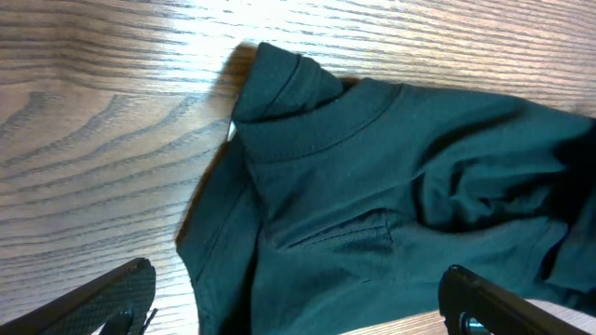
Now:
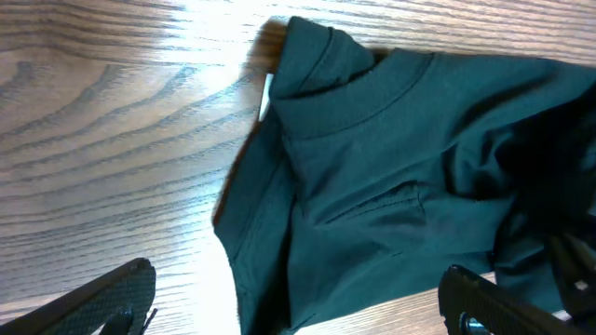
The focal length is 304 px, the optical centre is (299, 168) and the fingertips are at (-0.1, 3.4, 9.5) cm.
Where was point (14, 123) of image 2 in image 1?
[23, 149]
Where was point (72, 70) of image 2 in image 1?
[81, 99]
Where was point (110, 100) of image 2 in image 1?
[115, 127]
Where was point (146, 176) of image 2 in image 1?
[147, 199]
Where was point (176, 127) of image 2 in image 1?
[178, 152]
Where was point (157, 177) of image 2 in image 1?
[158, 200]
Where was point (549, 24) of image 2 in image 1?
[532, 57]
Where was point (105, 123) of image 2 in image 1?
[110, 149]
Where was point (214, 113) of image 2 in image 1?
[214, 140]
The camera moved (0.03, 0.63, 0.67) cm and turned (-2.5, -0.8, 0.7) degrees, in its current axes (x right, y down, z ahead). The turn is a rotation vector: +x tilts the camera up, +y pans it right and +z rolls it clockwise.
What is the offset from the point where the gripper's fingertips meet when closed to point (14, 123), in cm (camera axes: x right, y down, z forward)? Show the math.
Match in image 1: (23, 149)
Lens distortion: small
With the camera's turn undone = (23, 149) rotated by (2.5, 0.8, -0.7) degrees = (29, 139)
Parallax in y = 139 - 123 = 16 px
Pixels from centre = 139 - 168 = -29 px
Depth = (focal length × move down - pixels from centre × move ahead) / parallax = (304 × 0.63 - (-29) × 0.67) / 16 = (191.52 - (-19.43)) / 16 = 210.95 / 16 = 13.2 cm
Right of the camera = (x - centre x) × depth / focal length = (14 - 299) × 13.2 / 304 = -12.4 cm
Down from the camera = (y - centre y) × depth / focal length = (123 - 168) × 13.2 / 304 = -2.0 cm
Offset = (right, down, depth) - fingertips = (-12.4, -2.0, 13.2) - (-0.1, 3.4, 9.5) = (-12.3, -5.4, 3.7) cm
Would the fingertips close on that exact spot? no
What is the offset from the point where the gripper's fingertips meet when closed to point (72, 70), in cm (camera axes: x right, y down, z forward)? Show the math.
Match in image 1: (81, 99)
Lens distortion: small, but the point shifts too little to triangulate reliably
Depth by eye ≈ 12.6 cm
Right of the camera ≈ -9.6 cm
Down from the camera ≈ -4.1 cm
Offset = (right, down, depth) - fingertips = (-9.6, -4.1, 12.6) - (-0.1, 3.4, 9.5) = (-9.5, -7.5, 3.1) cm
Would the fingertips close on that exact spot? no
